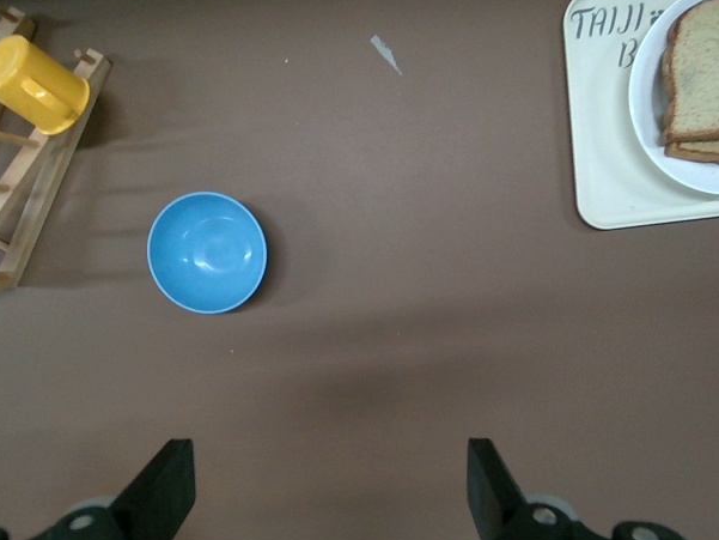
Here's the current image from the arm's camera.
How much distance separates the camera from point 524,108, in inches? 20.8 in.
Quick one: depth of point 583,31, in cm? 52.0 cm.
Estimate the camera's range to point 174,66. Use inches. 21.5 in.
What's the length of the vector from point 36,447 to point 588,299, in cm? 71.5 cm.
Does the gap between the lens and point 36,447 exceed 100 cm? No.
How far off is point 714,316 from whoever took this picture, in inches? 20.9 in.
